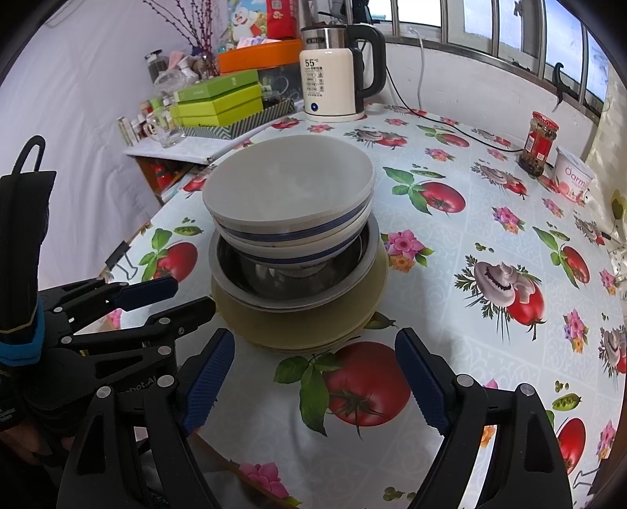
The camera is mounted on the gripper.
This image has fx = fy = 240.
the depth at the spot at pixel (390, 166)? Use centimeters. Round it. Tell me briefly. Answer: The distance between the lens and the spot at pixel (390, 166) is 33 cm.
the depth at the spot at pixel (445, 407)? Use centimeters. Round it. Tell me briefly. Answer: The distance between the lens and the spot at pixel (445, 407) is 6 cm.
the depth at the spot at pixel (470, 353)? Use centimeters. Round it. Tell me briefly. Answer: The distance between the lens and the spot at pixel (470, 353) is 16 cm.
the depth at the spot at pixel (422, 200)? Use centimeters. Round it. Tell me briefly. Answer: The distance between the lens and the spot at pixel (422, 200) is 28 cm.
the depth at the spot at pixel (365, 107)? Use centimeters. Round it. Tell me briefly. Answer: The distance between the lens and the spot at pixel (365, 107) is 54 cm.
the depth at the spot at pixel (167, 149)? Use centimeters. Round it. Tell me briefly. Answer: The distance between the lens and the spot at pixel (167, 149) is 55 cm.
